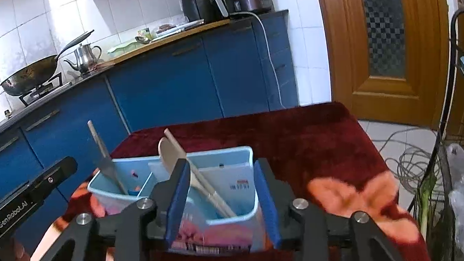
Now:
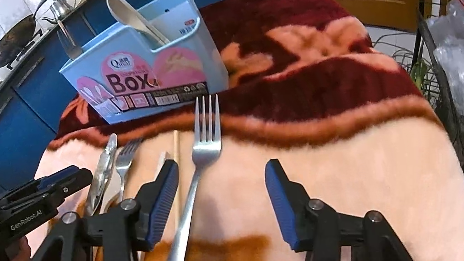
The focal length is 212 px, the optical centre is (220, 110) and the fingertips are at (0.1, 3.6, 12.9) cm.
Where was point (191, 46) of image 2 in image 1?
[248, 224]
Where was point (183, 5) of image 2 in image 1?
[242, 166]
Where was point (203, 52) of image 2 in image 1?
[257, 228]
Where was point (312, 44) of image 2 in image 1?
[349, 205]
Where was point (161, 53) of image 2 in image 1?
[216, 226]
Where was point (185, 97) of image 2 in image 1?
[226, 251]
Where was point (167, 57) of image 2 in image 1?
[220, 228]
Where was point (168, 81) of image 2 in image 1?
[215, 241]
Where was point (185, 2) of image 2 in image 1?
[245, 164]
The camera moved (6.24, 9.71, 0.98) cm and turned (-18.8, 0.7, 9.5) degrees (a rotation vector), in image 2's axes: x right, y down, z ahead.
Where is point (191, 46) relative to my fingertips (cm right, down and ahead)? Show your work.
In image 1: (248, 224)
Lens distortion: too large to triangulate
Estimated depth ≈ 18.8 cm
Right of the camera ≈ -2.7 cm
Down from the camera ≈ -5.9 cm
Offset = (right, down, depth) − fingertips = (-2.7, -5.9, 18.8) − (0.1, 3.6, 12.9) = (-2.8, -9.5, 5.9) cm
Between the fingers? no
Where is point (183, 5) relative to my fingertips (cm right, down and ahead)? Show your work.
In image 1: (242, 166)
Lens distortion: too large to triangulate
Estimated depth ≈ 20.8 cm
Right of the camera ≈ -4.0 cm
Down from the camera ≈ -11.5 cm
Offset = (right, down, depth) − fingertips = (-4.0, -11.5, 20.8) − (0.1, 3.6, 12.9) = (-4.1, -15.1, 7.9) cm
Between the fingers? no
